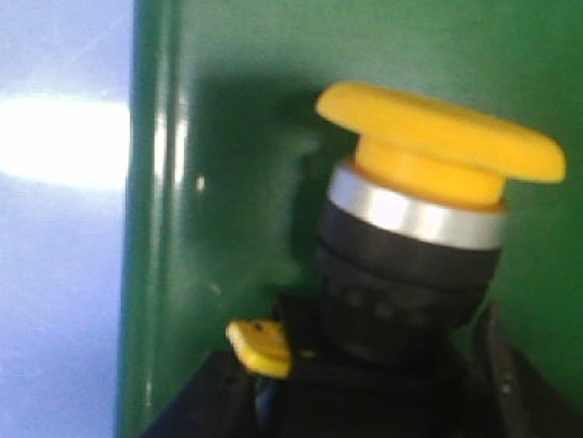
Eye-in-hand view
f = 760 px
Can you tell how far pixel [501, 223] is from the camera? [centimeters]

11.3 centimeters.

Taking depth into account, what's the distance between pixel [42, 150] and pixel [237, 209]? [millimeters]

85 millimeters.

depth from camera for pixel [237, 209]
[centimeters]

14.6 centimeters.

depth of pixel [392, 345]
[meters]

0.113 meters.

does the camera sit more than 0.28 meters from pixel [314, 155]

No.

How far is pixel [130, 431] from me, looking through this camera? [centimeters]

15.7 centimeters.

